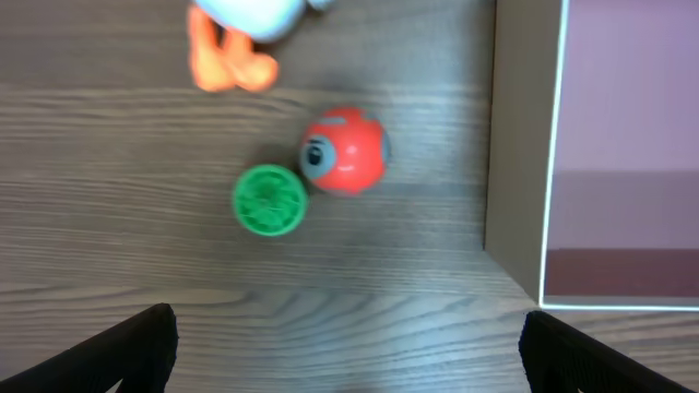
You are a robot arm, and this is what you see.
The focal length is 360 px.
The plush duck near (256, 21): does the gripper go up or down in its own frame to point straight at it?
up
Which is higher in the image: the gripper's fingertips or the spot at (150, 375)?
the gripper's fingertips
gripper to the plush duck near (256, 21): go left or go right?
left
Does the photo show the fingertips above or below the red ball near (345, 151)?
below
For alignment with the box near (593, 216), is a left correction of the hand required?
no
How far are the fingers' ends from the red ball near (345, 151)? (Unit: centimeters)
around 13.0 cm
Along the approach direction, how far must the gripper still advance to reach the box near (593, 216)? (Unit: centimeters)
around 16.2 cm
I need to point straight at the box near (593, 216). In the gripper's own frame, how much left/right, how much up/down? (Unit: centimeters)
right 18.3 cm, then down 5.7 cm
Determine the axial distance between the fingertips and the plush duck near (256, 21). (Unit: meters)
around 0.162 m
